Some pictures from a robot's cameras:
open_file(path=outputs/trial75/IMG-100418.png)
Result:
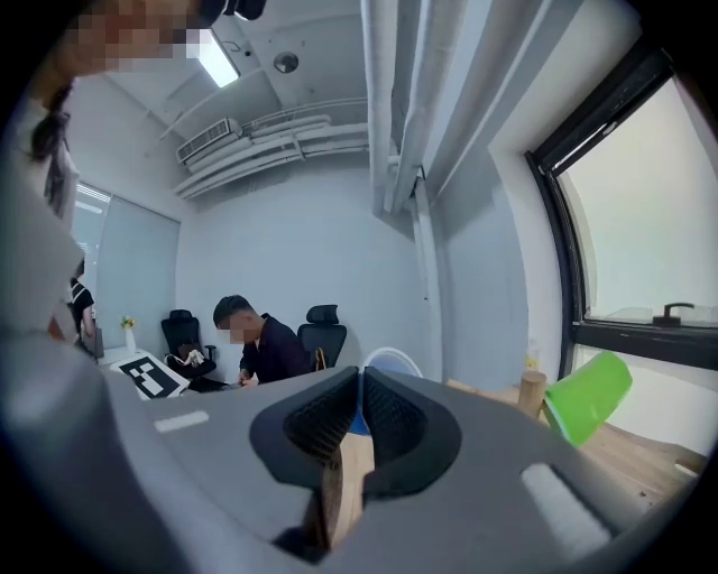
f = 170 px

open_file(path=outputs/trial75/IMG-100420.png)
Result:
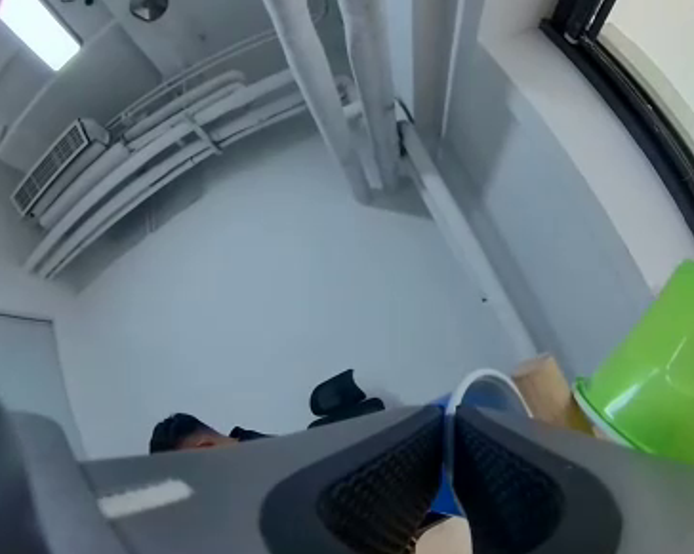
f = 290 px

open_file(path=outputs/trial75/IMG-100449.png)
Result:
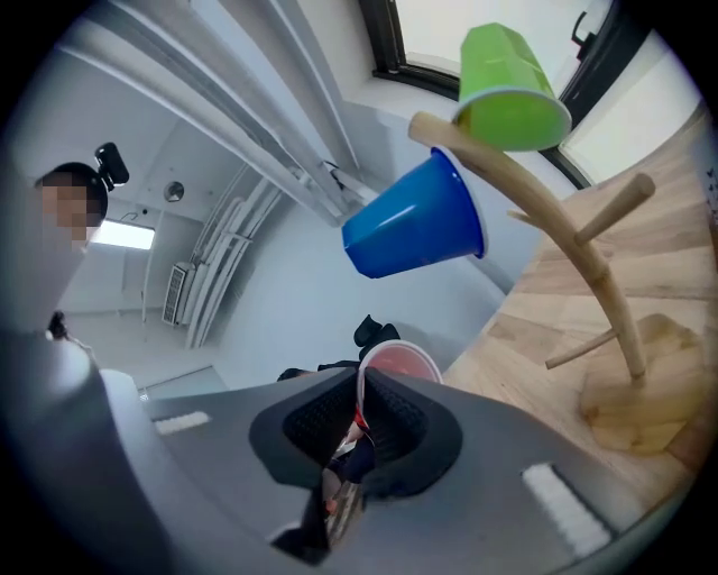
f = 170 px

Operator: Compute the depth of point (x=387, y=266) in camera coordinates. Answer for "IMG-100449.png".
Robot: 0.3ft
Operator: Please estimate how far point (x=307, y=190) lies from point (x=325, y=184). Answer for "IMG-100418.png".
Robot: 0.7ft
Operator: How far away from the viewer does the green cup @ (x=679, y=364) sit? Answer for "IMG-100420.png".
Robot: 0.2ft
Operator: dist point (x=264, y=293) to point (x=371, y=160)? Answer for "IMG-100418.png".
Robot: 5.5ft
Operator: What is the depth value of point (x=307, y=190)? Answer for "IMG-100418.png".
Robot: 6.0ft
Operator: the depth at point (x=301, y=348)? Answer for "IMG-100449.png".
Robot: 6.1ft
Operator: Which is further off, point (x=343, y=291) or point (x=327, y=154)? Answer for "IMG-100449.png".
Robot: point (x=343, y=291)
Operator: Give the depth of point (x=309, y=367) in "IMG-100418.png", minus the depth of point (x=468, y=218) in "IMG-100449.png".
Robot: 2.5ft
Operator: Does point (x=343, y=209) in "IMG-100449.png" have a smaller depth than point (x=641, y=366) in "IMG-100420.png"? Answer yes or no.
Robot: no
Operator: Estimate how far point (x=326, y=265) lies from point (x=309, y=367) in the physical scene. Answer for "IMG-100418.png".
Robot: 3.7ft
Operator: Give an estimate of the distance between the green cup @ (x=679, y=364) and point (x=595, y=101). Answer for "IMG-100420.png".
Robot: 3.0ft
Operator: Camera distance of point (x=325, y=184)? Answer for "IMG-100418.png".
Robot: 5.9ft
